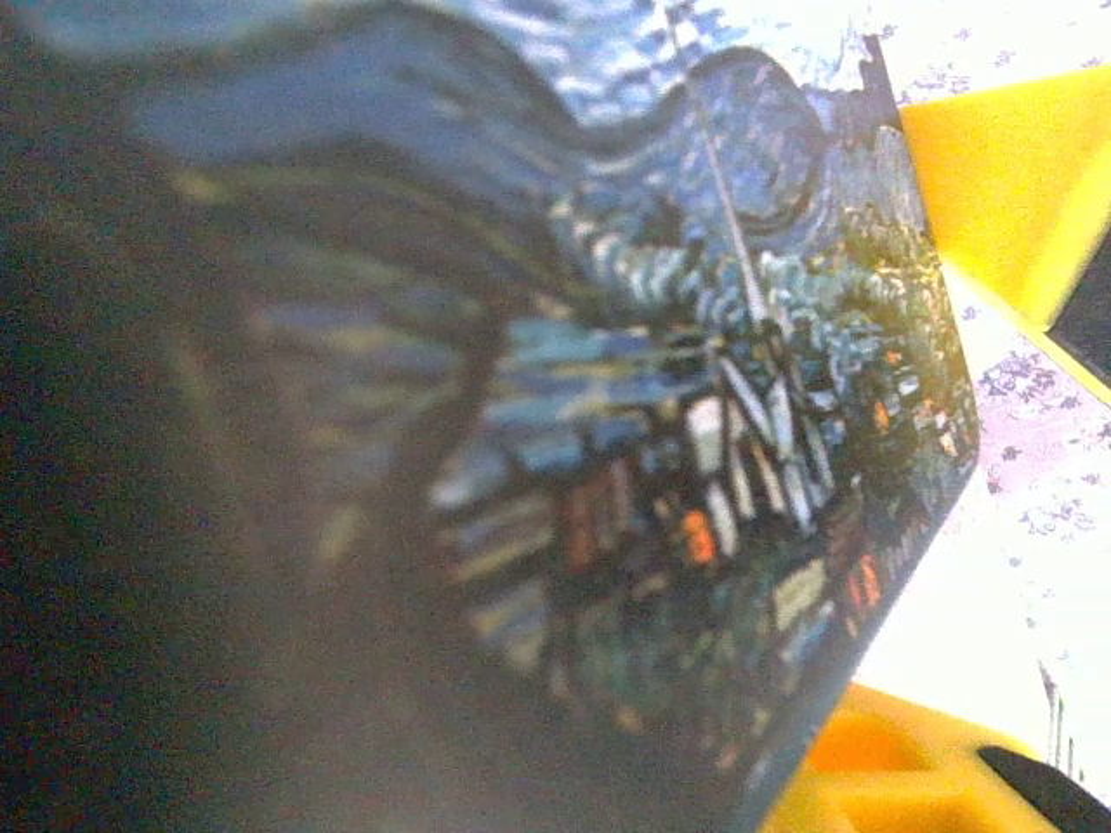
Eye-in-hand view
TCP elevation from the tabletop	3.0 cm.
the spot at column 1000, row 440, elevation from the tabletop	0.0 cm.
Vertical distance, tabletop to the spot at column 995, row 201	8.5 cm.
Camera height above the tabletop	9.5 cm.
